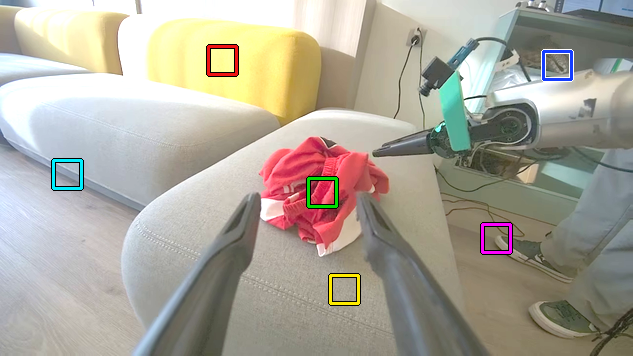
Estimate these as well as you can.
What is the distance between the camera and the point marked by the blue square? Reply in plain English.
The point marked by the blue square sits about 113.0cm away.
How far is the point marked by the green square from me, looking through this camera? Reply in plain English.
Around 33.8cm.
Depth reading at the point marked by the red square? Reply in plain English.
It's 110.3cm away.
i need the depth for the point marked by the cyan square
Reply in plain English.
That's 86.5cm.
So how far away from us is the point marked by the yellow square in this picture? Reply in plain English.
Roughly 30.6cm from the viewpoint.
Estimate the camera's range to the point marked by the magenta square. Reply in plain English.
Estimated at 100.3cm.
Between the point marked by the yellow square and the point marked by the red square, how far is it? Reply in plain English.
About 113.0cm, straight-line.
